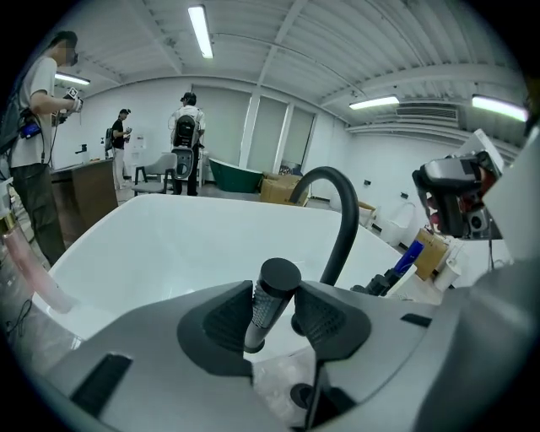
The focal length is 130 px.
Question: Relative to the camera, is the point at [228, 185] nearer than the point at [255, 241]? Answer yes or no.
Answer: no

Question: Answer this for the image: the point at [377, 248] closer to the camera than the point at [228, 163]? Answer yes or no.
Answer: yes

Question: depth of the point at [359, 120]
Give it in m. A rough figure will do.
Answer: 2.9 m

